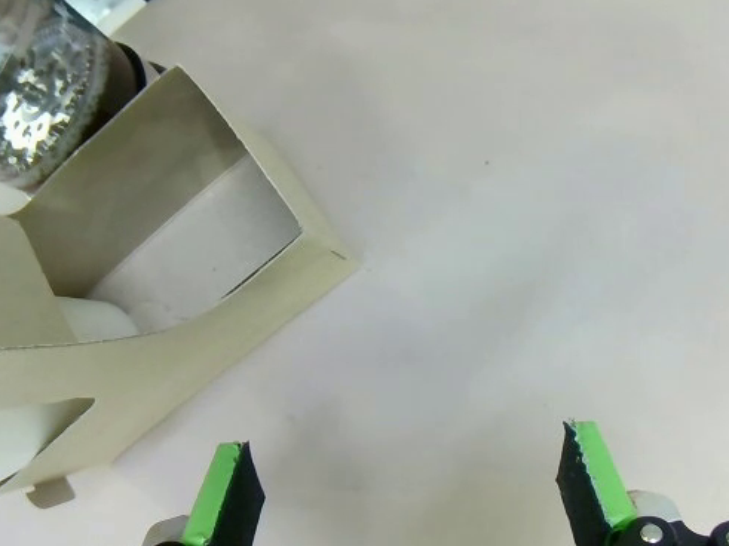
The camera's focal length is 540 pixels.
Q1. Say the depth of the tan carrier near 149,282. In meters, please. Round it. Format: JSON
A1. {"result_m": 0.27}

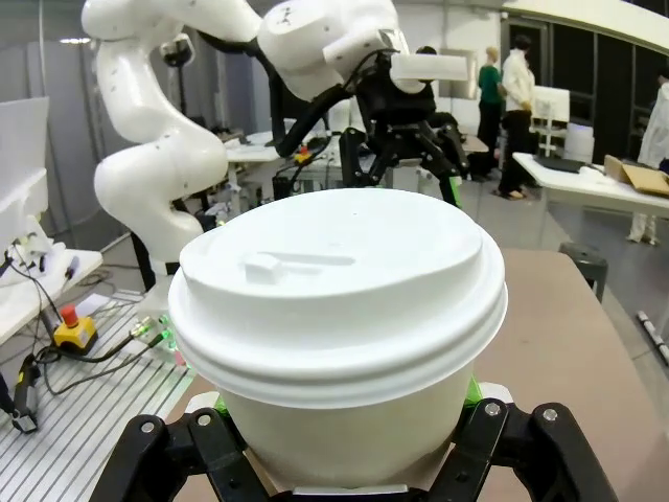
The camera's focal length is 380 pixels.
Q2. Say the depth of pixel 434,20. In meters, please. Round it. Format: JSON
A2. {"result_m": 4.95}

